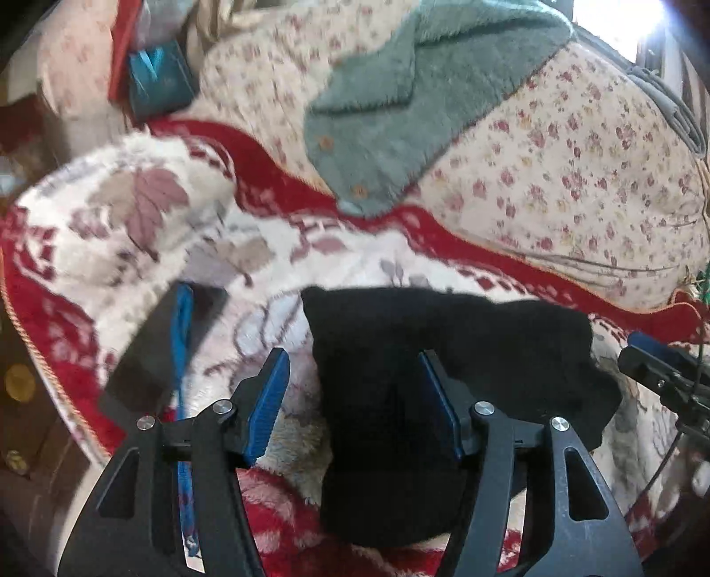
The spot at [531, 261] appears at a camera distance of 16 in.
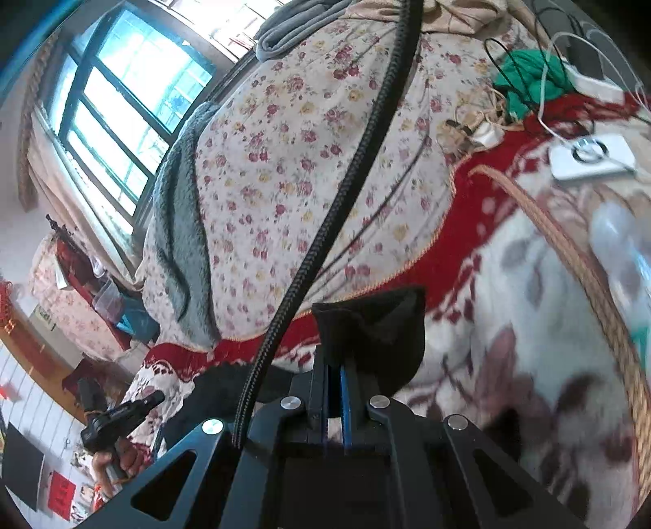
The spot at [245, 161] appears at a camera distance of 19 in.
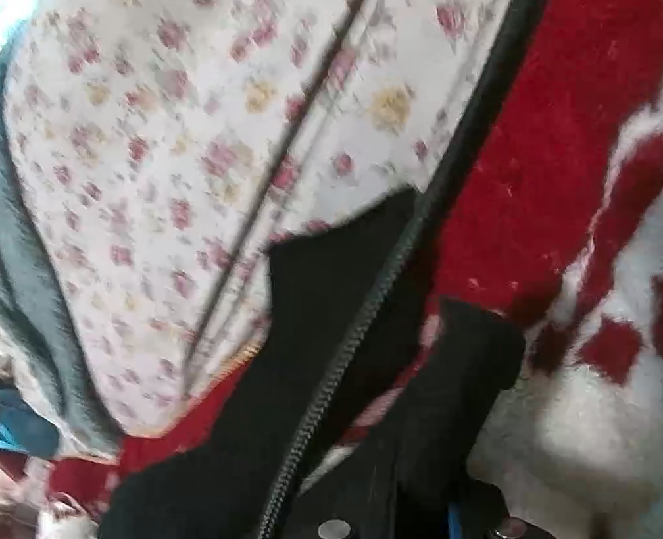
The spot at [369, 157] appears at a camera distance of 9 in.
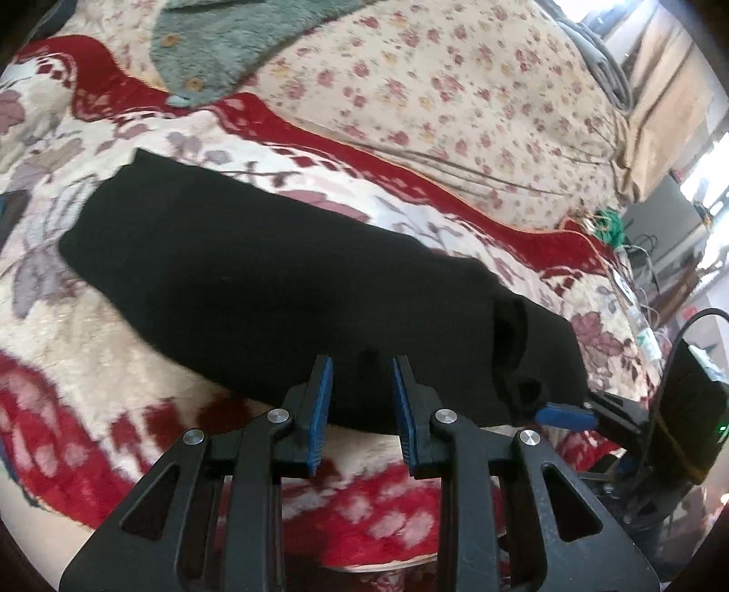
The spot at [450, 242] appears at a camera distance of 12 in.
